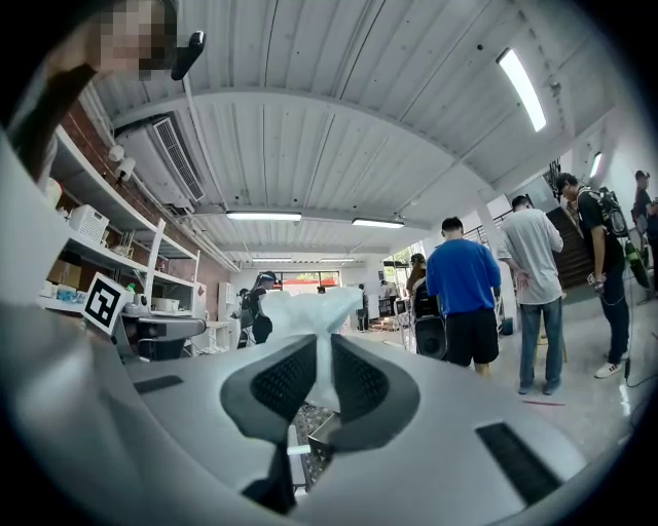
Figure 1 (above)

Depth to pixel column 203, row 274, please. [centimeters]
~336 cm
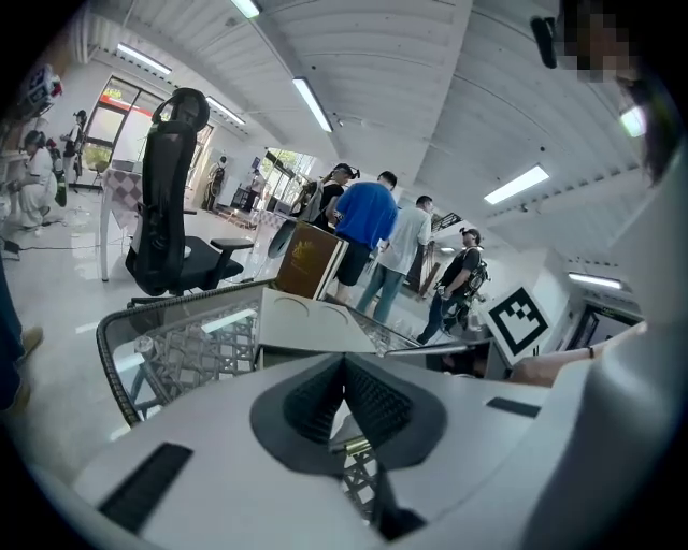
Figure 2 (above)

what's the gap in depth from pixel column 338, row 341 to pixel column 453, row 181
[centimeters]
~228 cm
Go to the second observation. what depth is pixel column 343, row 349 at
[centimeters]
~30 cm
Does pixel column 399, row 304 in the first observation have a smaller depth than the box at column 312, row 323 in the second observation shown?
no
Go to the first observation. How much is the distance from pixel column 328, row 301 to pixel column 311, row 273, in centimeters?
~500 cm
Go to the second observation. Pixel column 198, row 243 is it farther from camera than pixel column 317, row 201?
no
